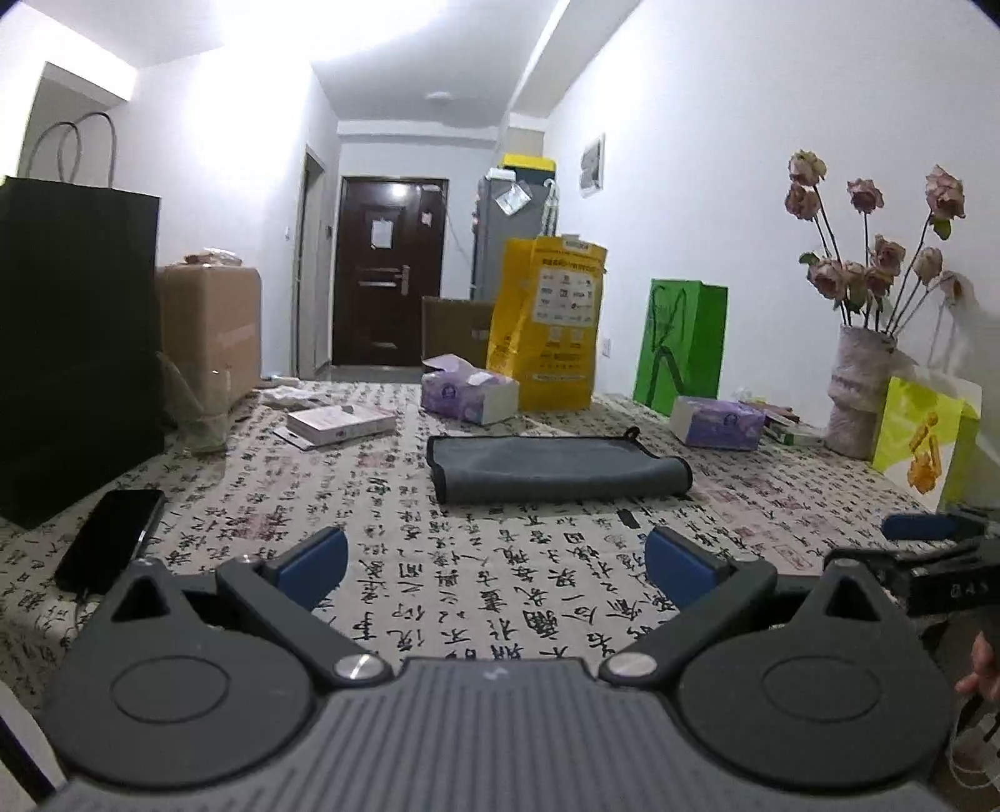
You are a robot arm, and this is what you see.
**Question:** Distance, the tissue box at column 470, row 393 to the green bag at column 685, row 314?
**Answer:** 0.44 m

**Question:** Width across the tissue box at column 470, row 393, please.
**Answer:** 0.08 m

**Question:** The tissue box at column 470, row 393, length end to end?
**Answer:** 0.16 m

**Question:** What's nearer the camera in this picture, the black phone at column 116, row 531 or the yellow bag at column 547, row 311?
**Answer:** The black phone

